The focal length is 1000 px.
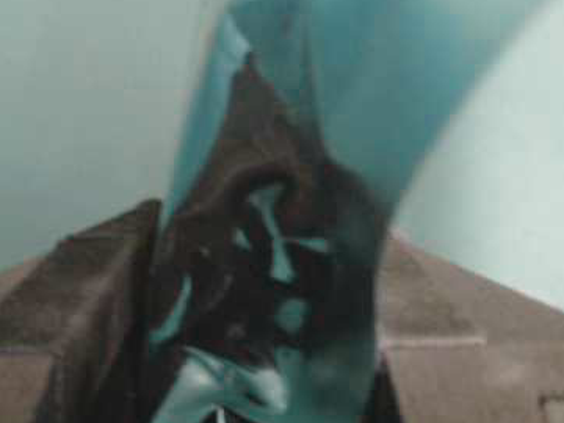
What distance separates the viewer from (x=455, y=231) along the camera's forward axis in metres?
0.193

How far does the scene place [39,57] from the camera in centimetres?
19.4

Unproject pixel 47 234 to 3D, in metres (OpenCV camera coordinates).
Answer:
(-0.042, 0.004, 0.176)

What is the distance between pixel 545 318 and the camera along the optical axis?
0.316 ft

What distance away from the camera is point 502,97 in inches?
8.25

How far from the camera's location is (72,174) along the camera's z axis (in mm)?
183

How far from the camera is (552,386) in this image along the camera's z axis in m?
0.084

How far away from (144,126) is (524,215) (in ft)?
0.250

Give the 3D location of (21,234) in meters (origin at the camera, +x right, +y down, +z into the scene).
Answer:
(-0.046, 0.004, 0.175)

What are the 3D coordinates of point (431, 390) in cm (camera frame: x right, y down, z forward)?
(1.2, 1.5, 8.3)

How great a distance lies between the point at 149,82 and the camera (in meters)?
0.195

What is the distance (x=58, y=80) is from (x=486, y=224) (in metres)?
0.088

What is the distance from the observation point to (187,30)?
20.3 cm

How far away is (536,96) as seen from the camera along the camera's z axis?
0.693 ft

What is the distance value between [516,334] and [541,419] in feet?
0.043

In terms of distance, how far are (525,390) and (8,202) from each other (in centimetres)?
11.9

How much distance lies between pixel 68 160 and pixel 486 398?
11.9 cm

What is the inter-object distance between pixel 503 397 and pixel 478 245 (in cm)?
11.2
